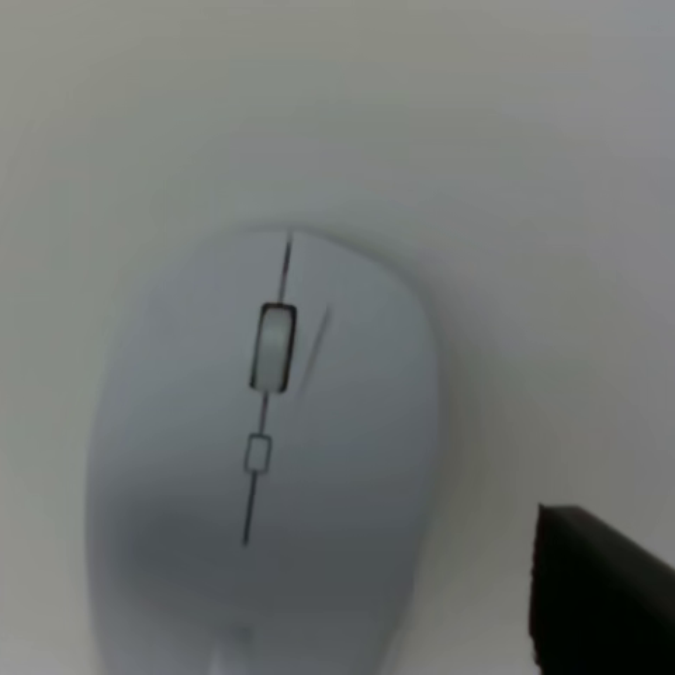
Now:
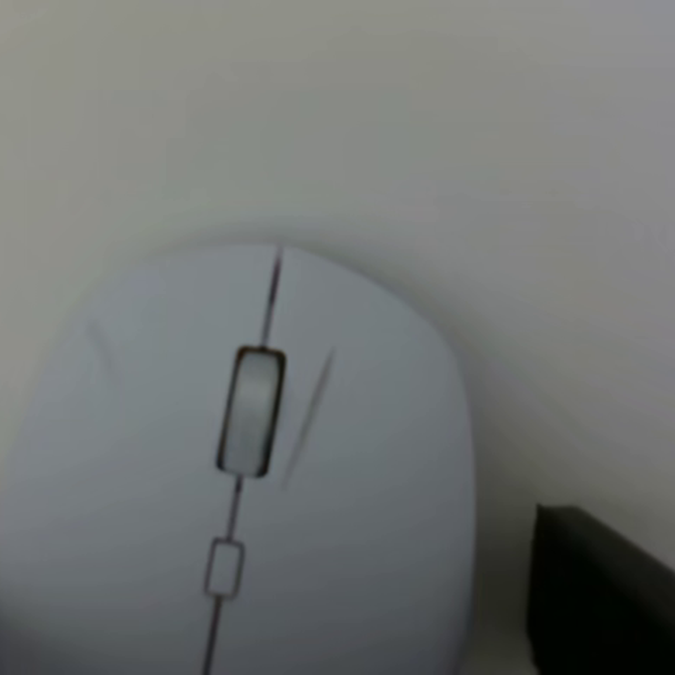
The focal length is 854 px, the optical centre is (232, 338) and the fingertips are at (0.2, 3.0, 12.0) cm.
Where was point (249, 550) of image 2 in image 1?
[275, 441]
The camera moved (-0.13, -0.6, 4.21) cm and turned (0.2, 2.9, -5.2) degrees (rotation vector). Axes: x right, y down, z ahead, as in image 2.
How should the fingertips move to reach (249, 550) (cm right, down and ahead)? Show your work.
Same point in image 1: (275, 441)
Lens distortion: small
Corrected for the turn = (275, 441) rotated by (-0.2, -2.9, 5.2) degrees = (222, 445)
Shift in y = 445 - 550 = -105 px
Pixels from centre = 445 - 338 = 107 px
Depth = (focal length * move down - pixels from centre * move ahead) / shift = (854 * (-0.6) - 107 * 4.21) / (-105) = (-512.4 - 450.47) / (-105) = -962.87 / (-105) = 9.2 cm
Right of the camera = (x - centre x) * depth / focal length = (249 - 232) * 9.2 / 854 = 0.2 cm
Down from the camera = (y - centre y) * depth / focal length = (550 - 338) * 9.2 / 854 = 2.3 cm
From the fingertips = (right, down, depth) - fingertips = (0.2, 2.3, 9.2) - (0.2, 3.0, 12.0) = (0.0, -0.7, -2.8) cm
Is that point where the fingertips would close? maybe
